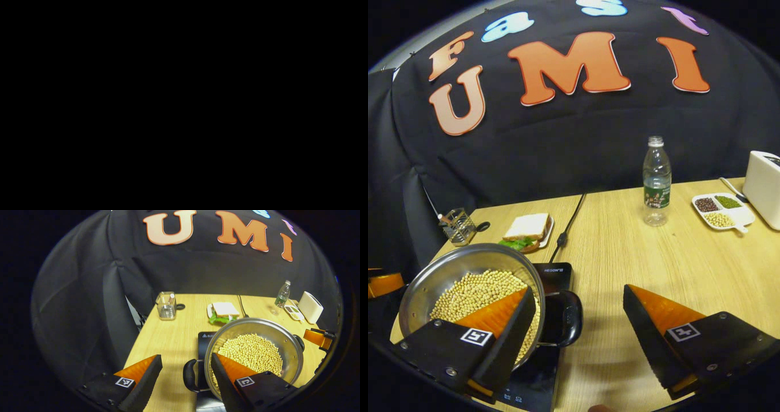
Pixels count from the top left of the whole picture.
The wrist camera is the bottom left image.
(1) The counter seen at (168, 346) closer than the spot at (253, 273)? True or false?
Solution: true
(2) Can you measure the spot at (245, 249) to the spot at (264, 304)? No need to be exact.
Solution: 43 cm
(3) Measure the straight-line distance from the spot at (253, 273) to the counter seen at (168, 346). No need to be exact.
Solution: 69 cm
